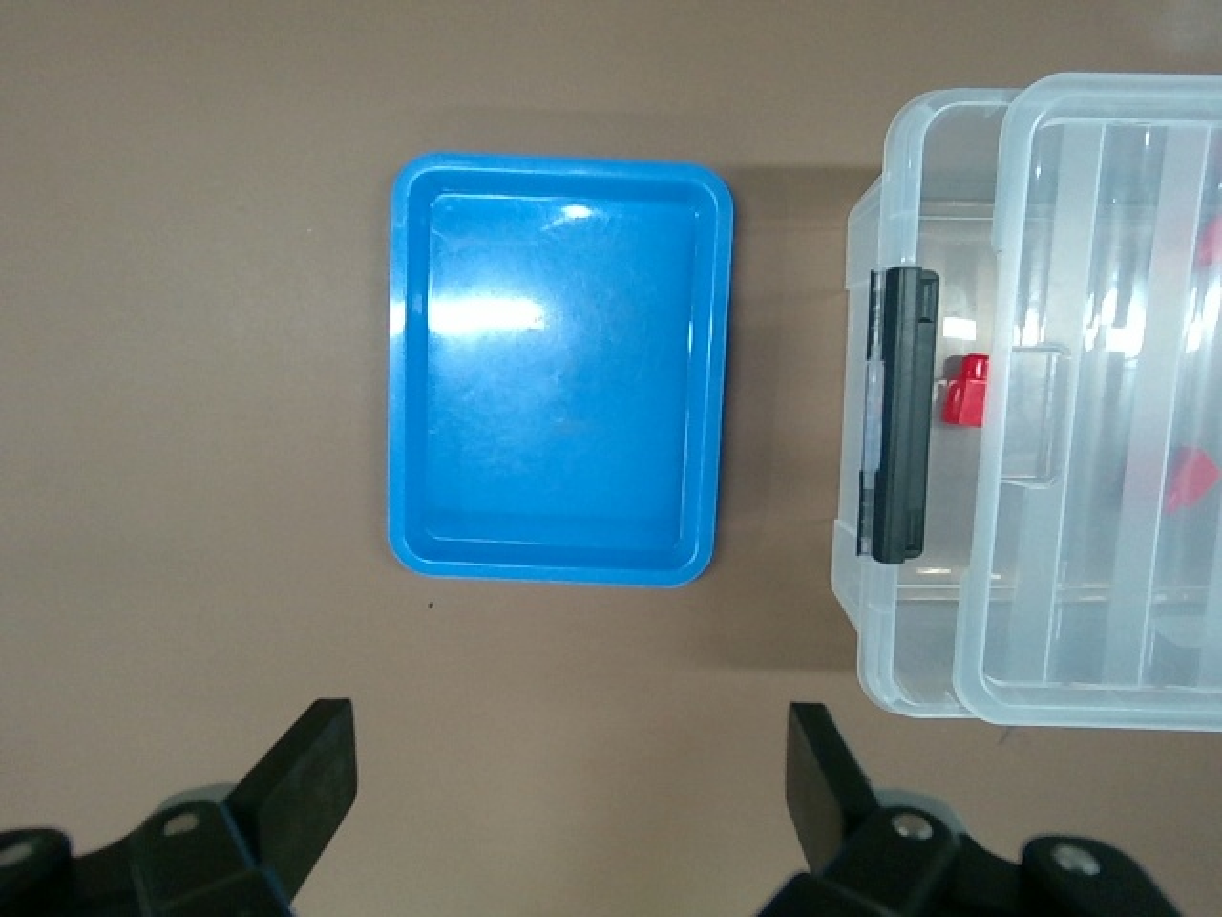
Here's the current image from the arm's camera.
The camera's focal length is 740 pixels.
If the red block at (969,388) is the target, which direction of camera turn would worsen the aim, right or left? -> left
If the photo were rotated a quarter turn counterclockwise, would the black handle clip end up nearer the top or bottom? -> top
